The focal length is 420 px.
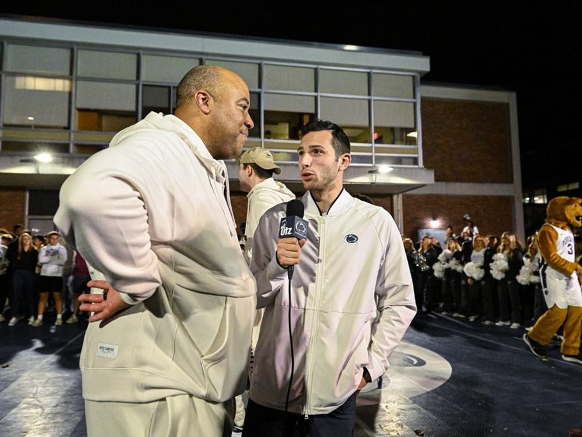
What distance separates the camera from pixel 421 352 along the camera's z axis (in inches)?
260

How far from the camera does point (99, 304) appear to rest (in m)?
1.15

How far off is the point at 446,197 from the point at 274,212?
19177 mm

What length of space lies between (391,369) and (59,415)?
3.94 m

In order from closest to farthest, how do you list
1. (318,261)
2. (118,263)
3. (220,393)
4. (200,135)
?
(118,263) < (220,393) < (200,135) < (318,261)

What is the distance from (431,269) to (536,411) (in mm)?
7623

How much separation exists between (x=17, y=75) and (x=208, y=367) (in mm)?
17290

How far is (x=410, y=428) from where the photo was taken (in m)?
3.72

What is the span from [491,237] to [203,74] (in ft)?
31.7

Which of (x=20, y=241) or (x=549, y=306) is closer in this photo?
(x=549, y=306)

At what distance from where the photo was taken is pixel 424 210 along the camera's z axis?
1932cm

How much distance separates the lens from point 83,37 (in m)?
14.8

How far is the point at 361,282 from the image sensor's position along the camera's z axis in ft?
6.63

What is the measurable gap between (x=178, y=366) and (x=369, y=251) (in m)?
1.16

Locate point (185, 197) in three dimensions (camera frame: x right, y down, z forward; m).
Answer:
(-0.30, -0.06, 1.16)

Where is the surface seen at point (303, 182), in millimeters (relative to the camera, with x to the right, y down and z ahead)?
(69, -194, 2278)

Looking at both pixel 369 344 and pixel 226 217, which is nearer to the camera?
pixel 226 217

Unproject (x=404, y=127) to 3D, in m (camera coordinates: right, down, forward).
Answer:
(4.82, -3.84, 17.86)

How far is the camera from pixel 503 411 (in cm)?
414

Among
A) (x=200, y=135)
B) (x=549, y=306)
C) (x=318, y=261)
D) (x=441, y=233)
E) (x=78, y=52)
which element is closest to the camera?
(x=200, y=135)

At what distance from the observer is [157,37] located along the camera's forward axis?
15.3 m

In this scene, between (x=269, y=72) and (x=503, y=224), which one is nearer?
(x=269, y=72)

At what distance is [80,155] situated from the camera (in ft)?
46.5
